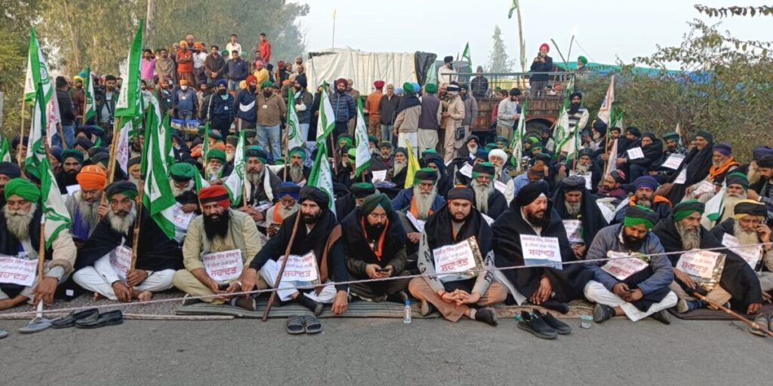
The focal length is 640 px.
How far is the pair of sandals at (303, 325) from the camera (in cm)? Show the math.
Edges: (285, 326), (322, 325)
Physical size parallel to the image plane ≈ 28.8 cm
Apparent size = √((322 - 285)² + (326 - 325)²) = 37 px
Distance from the camera = focal length · physical size / apparent size = 640 · 28.8 / 37 = 498.2 cm
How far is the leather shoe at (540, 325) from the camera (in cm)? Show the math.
Edges: (519, 316), (558, 335)
Physical size parallel to the image plane ≈ 35.0 cm
Apparent size = √((558 - 519)² + (335 - 316)²) = 43 px
Distance from the camera = focal length · physical size / apparent size = 640 · 35.0 / 43 = 520.9 cm
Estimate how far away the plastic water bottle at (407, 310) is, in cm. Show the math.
Edges: (408, 299), (407, 323)
Physical size parallel to the image plane ≈ 20.2 cm
Apparent size = √((408 - 407)² + (323 - 299)²) = 24 px
Distance from the camera = focal length · physical size / apparent size = 640 · 20.2 / 24 = 538.7 cm
